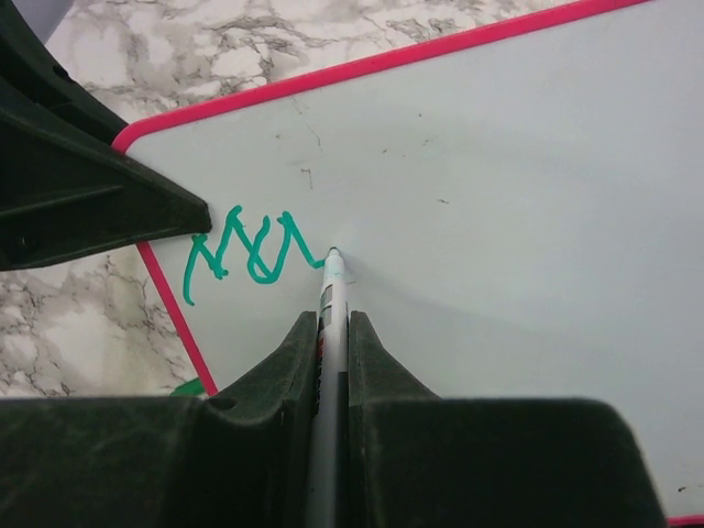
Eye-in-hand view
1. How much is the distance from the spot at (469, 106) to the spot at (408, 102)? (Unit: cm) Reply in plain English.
A string stretched from the spot at (469, 106) to the spot at (408, 102) would measure 2.3 cm.
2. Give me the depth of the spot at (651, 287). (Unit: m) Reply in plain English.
The distance between the lens and the spot at (651, 287) is 0.186 m.
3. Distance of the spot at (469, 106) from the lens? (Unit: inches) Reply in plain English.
In this image, the depth of the spot at (469, 106) is roughly 6.3 in.
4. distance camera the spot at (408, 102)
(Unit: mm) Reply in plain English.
From the viewpoint of this photo, the spot at (408, 102) is 162 mm away.
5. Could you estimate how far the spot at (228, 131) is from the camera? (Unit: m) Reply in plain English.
The z-distance from the camera to the spot at (228, 131) is 0.169 m.
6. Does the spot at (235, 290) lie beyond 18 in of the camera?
No
